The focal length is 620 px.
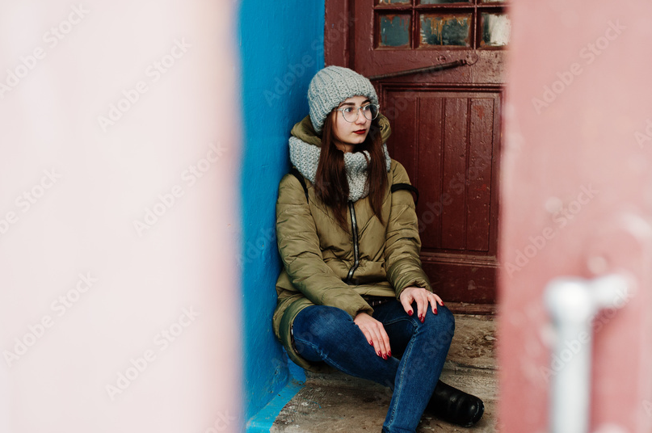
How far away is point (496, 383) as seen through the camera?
245 cm

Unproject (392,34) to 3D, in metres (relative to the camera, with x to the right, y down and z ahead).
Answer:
(0.31, -0.84, 2.86)

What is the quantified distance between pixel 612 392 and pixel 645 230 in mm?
164

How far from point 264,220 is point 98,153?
670 mm

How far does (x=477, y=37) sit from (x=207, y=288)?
5.38ft

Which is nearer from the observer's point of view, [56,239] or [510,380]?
[510,380]

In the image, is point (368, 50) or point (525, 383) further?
point (368, 50)

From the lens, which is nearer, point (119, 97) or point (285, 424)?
point (119, 97)

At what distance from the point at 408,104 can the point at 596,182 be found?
2.34 metres

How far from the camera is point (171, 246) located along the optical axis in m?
1.99

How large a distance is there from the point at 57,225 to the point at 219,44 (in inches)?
30.0

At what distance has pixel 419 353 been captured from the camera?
2.08m

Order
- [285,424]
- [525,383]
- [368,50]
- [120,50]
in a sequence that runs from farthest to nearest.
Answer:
1. [368,50]
2. [285,424]
3. [120,50]
4. [525,383]

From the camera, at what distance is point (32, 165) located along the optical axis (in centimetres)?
193

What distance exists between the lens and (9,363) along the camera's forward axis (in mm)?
2012

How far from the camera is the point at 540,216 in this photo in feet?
2.10

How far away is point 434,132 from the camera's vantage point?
287cm

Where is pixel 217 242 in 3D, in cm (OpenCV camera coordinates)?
(-36, 9, 209)

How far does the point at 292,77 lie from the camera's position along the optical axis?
2590 mm

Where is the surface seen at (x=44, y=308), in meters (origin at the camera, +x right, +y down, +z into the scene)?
(-0.88, 0.29, 1.98)

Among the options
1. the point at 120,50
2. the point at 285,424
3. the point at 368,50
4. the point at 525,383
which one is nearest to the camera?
the point at 525,383

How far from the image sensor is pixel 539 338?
64cm

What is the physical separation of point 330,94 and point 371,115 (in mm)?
199
